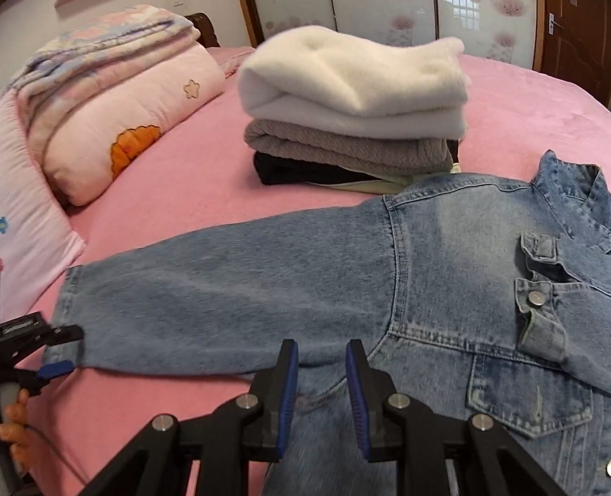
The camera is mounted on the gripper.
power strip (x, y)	no power strip in view
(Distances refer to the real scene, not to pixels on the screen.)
dist point 251,457 to point 401,416	45mm
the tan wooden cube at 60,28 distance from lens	no tan wooden cube in view
